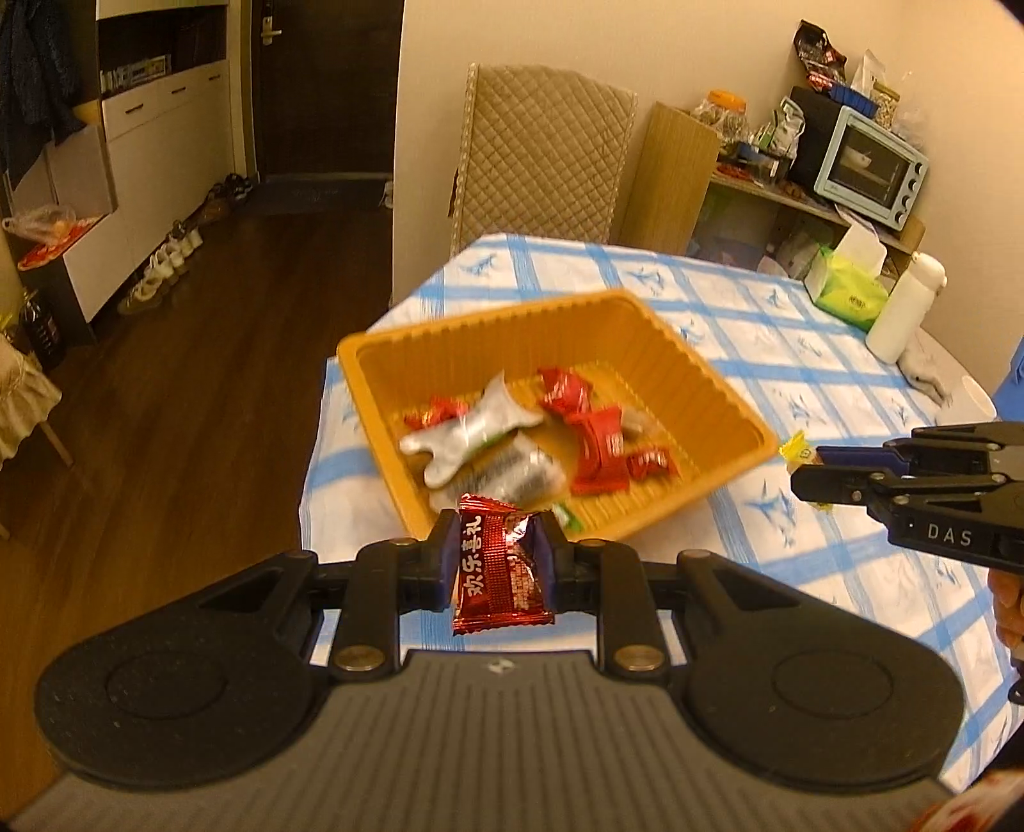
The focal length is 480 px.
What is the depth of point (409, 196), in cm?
134.5
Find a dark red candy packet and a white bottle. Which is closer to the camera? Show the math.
Dark red candy packet: pixel (602, 472), depth ≈ 34.1 cm
White bottle: pixel (883, 333), depth ≈ 56.1 cm
Depths: 34.1 < 56.1
Closer: dark red candy packet
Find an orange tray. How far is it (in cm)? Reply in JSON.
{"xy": [634, 359], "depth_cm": 42.4}
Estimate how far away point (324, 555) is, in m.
0.293
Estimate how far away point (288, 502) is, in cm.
111.0
